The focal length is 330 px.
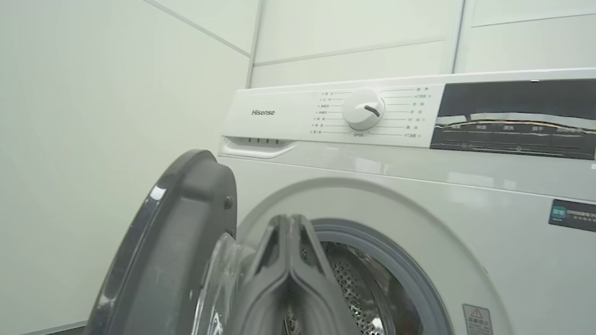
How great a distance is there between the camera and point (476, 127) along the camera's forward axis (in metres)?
0.350

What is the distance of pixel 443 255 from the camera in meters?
0.344

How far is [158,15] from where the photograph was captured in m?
1.121

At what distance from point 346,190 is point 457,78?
169 mm

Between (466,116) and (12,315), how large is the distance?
3.885 feet

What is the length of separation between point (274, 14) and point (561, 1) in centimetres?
88.1

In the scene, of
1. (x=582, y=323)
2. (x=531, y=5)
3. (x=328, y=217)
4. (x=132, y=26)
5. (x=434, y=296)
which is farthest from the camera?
(x=132, y=26)

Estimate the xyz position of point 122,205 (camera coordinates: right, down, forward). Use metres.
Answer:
(-0.572, 0.120, 1.034)

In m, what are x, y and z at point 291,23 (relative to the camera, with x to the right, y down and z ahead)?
(-0.025, -0.512, 1.265)

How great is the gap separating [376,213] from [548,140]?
0.172 metres

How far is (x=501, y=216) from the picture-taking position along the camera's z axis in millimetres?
312

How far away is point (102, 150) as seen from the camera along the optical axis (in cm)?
99.2

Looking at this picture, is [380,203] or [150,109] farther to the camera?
[150,109]

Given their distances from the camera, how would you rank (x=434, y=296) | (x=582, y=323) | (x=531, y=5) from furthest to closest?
(x=531, y=5) → (x=434, y=296) → (x=582, y=323)

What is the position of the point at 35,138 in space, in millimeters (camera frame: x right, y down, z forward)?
(-719, -83, 872)

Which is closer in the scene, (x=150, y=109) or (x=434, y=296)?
(x=434, y=296)

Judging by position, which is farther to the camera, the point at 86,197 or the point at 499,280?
the point at 86,197

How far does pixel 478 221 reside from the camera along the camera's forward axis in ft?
1.057

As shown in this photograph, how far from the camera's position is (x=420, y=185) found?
0.362m

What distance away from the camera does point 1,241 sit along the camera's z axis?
80.8 centimetres

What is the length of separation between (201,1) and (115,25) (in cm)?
33.4

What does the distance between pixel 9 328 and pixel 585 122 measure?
1.286m

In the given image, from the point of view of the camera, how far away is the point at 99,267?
0.986 meters
